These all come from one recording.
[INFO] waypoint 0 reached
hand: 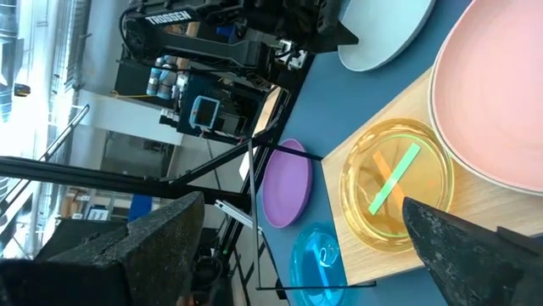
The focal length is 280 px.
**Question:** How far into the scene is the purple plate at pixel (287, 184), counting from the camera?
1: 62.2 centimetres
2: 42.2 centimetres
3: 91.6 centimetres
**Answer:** 1

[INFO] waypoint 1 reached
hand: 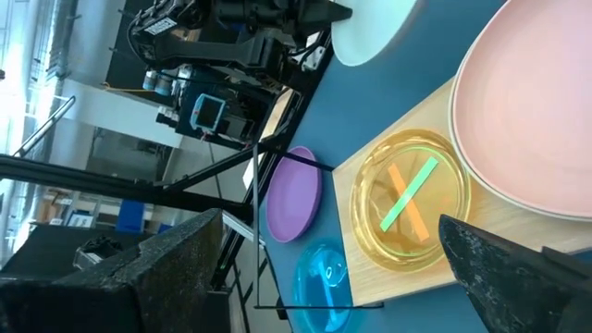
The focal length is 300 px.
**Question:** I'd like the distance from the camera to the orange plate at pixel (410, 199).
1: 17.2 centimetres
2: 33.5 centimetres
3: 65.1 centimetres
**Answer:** 2

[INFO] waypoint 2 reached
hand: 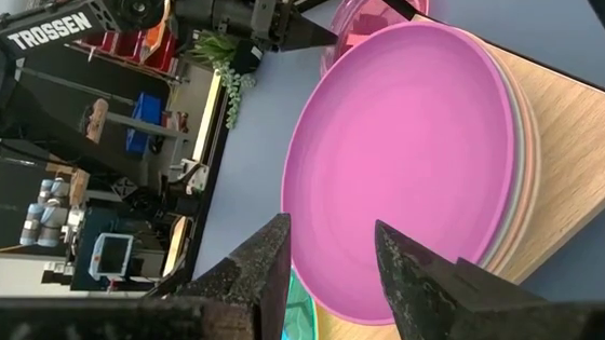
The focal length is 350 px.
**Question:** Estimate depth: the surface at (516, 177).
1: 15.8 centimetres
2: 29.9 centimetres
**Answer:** 1

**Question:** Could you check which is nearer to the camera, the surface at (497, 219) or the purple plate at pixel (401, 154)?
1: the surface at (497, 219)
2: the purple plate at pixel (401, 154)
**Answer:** 1

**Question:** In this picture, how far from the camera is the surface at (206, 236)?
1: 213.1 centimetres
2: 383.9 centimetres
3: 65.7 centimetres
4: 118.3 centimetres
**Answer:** 3

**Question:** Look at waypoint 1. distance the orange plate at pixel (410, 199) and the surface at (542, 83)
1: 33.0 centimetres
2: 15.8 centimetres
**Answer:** 2

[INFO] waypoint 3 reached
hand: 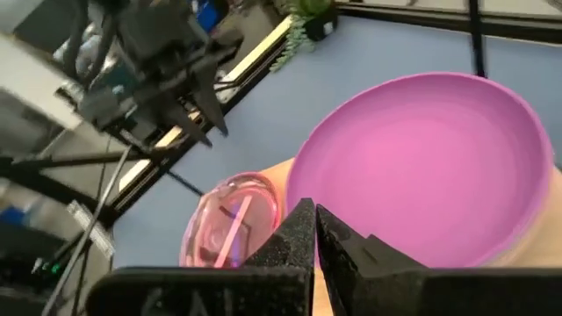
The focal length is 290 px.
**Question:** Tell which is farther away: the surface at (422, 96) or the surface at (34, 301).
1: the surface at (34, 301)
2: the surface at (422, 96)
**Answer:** 1

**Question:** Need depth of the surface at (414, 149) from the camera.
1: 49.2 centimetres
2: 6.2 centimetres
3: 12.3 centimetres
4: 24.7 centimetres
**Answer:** 4

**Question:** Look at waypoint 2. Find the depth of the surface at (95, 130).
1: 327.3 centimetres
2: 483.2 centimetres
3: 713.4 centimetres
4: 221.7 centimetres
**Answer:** 4

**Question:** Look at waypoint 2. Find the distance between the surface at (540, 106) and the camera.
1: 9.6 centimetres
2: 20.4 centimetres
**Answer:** 2

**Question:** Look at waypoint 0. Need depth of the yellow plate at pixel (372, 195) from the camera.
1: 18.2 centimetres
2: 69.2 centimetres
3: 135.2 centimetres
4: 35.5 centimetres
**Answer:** 4

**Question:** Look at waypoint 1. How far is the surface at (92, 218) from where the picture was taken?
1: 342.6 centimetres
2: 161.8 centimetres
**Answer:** 1

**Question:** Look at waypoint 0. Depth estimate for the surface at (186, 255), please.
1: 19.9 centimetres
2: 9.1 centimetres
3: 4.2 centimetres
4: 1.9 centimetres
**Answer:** 2

